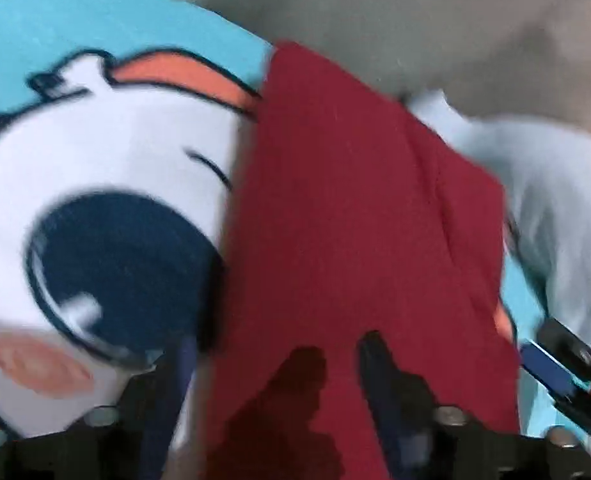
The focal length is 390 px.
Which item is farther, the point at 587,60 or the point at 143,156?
the point at 587,60

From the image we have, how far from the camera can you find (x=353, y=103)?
0.234m

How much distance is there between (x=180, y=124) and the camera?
226 mm

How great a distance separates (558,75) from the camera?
328 mm

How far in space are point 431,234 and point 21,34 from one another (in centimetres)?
29.5

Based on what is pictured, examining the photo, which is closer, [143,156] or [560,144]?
[143,156]

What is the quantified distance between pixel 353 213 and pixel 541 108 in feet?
1.137

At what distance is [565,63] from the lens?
0.311m

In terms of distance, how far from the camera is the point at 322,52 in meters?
0.363

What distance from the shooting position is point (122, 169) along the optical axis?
196 mm

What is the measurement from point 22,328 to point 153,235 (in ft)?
0.271

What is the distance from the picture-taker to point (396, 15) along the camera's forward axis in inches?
12.19

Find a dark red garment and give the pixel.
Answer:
[356,266]

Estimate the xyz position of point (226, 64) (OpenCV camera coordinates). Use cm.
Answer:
(-5.0, -12.9, 26.5)

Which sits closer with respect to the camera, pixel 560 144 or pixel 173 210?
pixel 173 210

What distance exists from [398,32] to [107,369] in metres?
0.359

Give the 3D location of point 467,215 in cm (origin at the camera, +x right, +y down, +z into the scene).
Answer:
(11.8, -1.6, 25.0)

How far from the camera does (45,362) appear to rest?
0.470 ft
